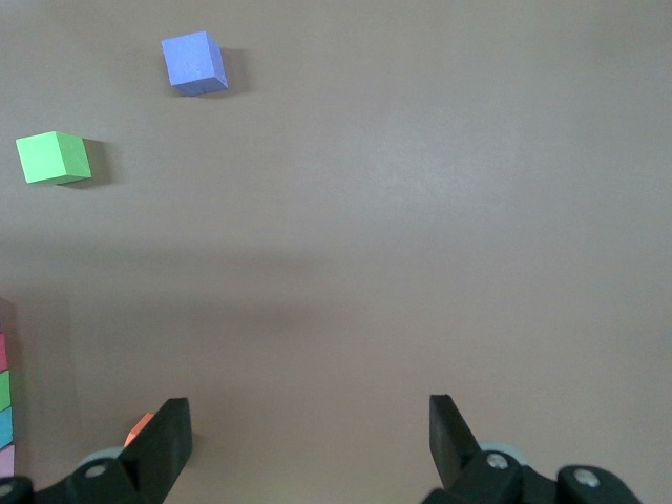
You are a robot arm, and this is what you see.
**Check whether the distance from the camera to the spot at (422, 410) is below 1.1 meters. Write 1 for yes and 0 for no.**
1

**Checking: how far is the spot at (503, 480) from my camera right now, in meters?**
approx. 0.097 meters

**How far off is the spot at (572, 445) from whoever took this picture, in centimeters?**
approx. 65.1 centimeters

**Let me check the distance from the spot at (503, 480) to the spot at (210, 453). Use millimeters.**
approx. 684 millimeters

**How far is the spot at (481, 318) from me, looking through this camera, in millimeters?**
approx. 631 millimeters

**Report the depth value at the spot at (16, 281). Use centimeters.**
approx. 64.1 centimeters

